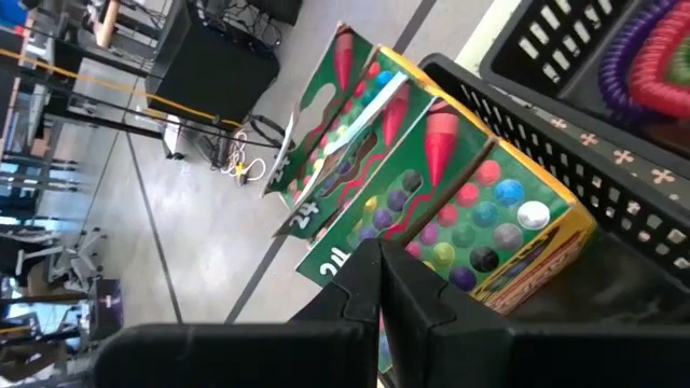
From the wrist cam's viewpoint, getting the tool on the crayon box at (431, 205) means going up.
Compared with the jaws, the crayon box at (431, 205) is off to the right.
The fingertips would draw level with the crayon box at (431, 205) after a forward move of 12 mm.
